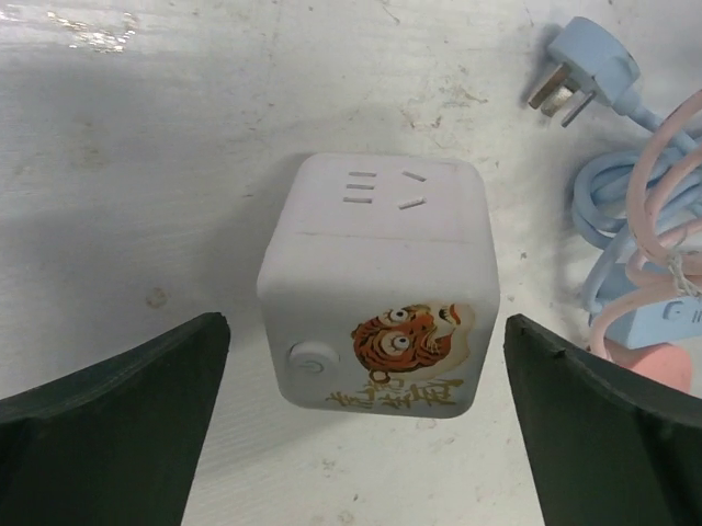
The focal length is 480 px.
Do you know how wide the white cube socket at pixel (377,282) is? Roughly is fine.
=> 5 cm
Please tell me the depth of the white cube socket at pixel (377,282) as seen from the camera.
Options: 21 cm | 15 cm | 11 cm
=> 11 cm
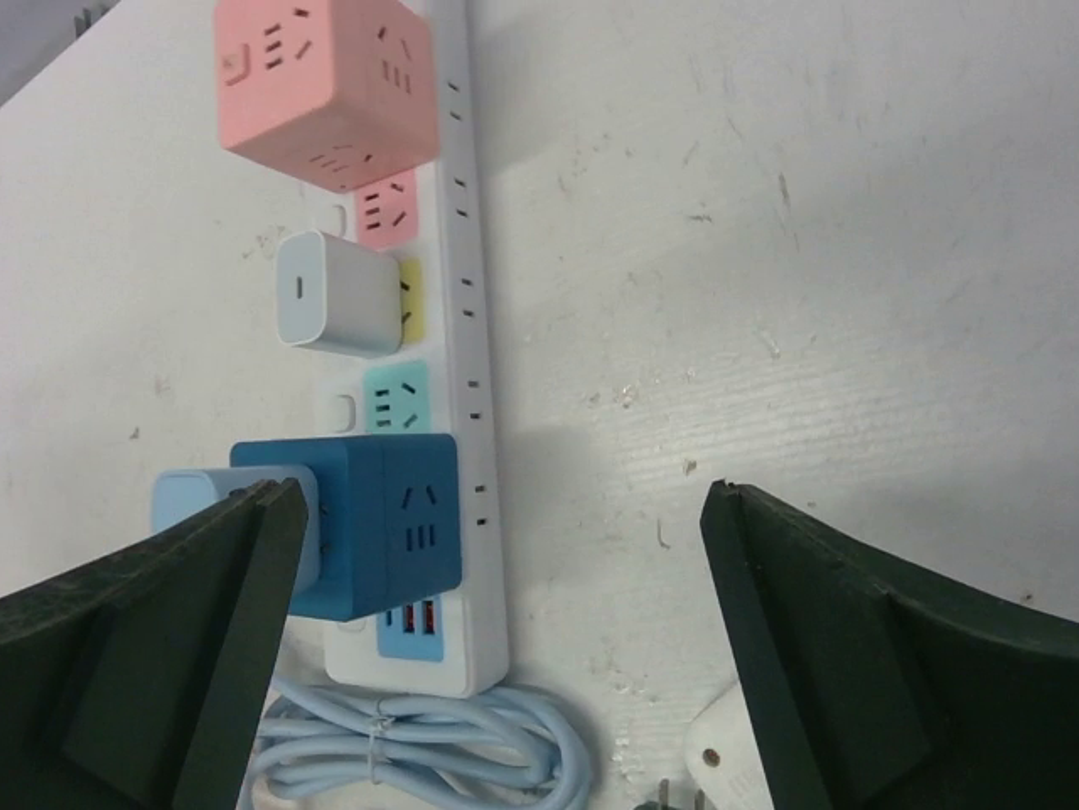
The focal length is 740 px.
Do you know how wide the white charger at pixel (339,282) is?
Options: 2 cm | 5 cm
=> 5 cm
Please tell me the depth of the pink cube at pixel (324,68) as seen from the camera.
Options: 15 cm | 24 cm
=> 24 cm
